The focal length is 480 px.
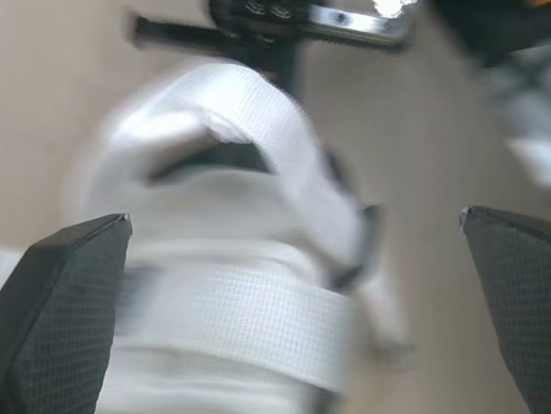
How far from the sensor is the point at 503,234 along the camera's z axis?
88mm

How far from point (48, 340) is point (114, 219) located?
1.46 inches

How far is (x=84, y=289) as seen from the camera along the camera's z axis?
0.247 feet

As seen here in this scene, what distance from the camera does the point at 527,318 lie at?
0.08 meters

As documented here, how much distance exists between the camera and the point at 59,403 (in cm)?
6.5

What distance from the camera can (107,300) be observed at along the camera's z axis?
0.09 m

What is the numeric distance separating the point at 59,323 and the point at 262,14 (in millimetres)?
165

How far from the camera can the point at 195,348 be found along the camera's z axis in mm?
124

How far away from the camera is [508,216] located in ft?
0.30

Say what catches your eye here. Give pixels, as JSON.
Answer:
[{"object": "straps", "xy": [255, 316]}]

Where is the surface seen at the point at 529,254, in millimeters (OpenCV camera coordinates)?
(41, 8, 80)

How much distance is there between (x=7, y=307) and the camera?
0.06 meters

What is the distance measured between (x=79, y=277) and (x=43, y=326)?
1.3 centimetres

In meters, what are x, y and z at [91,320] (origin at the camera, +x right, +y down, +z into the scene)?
(-0.030, 0.018, 0.077)
